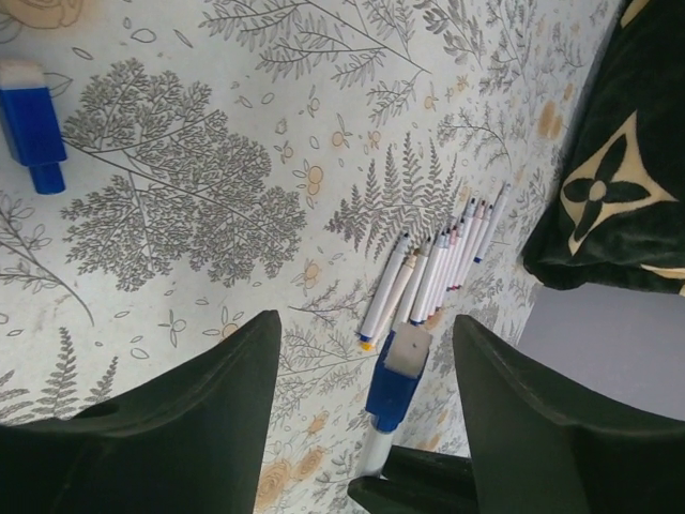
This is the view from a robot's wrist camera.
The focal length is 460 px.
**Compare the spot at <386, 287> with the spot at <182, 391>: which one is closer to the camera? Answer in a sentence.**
That's the spot at <182, 391>.

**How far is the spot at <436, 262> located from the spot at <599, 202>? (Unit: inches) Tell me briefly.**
Roughly 10.6 inches in a straight line.

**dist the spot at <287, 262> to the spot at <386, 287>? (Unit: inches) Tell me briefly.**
Just about 4.1 inches.

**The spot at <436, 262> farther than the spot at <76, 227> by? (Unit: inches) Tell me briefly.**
by 8.3 inches

